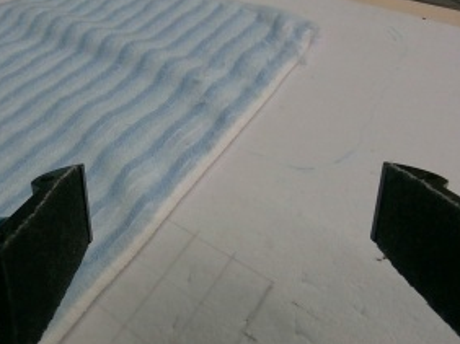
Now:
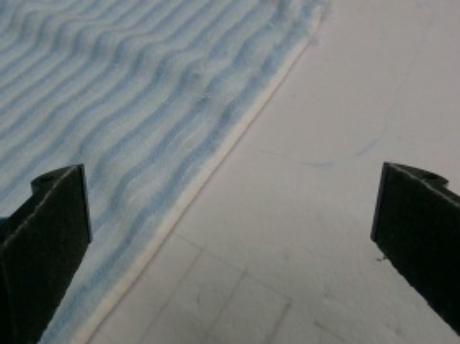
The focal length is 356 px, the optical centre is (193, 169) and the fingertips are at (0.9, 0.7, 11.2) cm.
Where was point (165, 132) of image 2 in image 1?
[164, 129]
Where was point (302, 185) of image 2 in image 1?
[287, 185]
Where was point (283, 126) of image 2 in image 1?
[272, 132]
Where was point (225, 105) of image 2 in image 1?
[221, 110]
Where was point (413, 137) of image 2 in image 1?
[384, 151]
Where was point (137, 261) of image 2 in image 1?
[135, 242]
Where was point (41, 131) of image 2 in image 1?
[44, 120]
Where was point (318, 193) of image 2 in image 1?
[301, 193]
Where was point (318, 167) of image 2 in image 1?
[302, 170]
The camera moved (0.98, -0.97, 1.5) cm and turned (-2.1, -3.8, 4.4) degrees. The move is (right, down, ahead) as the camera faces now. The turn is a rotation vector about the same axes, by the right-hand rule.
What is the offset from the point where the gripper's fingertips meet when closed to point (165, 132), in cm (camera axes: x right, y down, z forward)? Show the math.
In image 1: (164, 129)
Lens distortion: small
With the camera's turn undone = (164, 129) rotated by (2.1, 3.8, -4.4) degrees = (184, 117)
Parallax in x = 184 - 165 = 19 px
Pixels from centre = 184 - 193 = -9 px
Depth = (focal length * move right - pixels from centre * move ahead) / parallax = (356 * 0.98 - (-9) * 1.5) / 19 = (348.88 - (-13.5)) / 19 = 362.38 / 19 = 19.1 cm
Right of the camera = (x - centre x) * depth / focal length = (165 - 193) * 19.1 / 356 = -1.5 cm
Down from the camera = (y - centre y) * depth / focal length = (132 - 169) * 19.1 / 356 = -2.0 cm
Offset = (right, down, depth) - fingertips = (-1.5, -2.0, 19.1) - (0.9, 0.7, 11.2) = (-2.4, -2.7, 7.9) cm
Between the fingers? no
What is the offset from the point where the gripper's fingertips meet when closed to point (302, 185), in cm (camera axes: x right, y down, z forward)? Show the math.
In image 1: (287, 185)
Lens distortion: small
With the camera's turn undone = (287, 185) rotated by (2.1, 3.8, -4.4) degrees = (313, 164)
Parallax in y = 164 - 185 = -21 px
Pixels from centre = 164 - 169 = -5 px
Depth = (focal length * move down - pixels from centre * move ahead) / parallax = (356 * (-0.97) - (-5) * 1.5) / (-21) = (-345.32 - (-7.5)) / (-21) = -337.82 / (-21) = 16.1 cm
Right of the camera = (x - centre x) * depth / focal length = (302 - 193) * 16.1 / 356 = 4.9 cm
Down from the camera = (y - centre y) * depth / focal length = (185 - 169) * 16.1 / 356 = 0.7 cm
Offset = (right, down, depth) - fingertips = (4.9, 0.7, 16.1) - (0.9, 0.7, 11.2) = (4.0, 0.0, 4.9) cm
Between the fingers? no
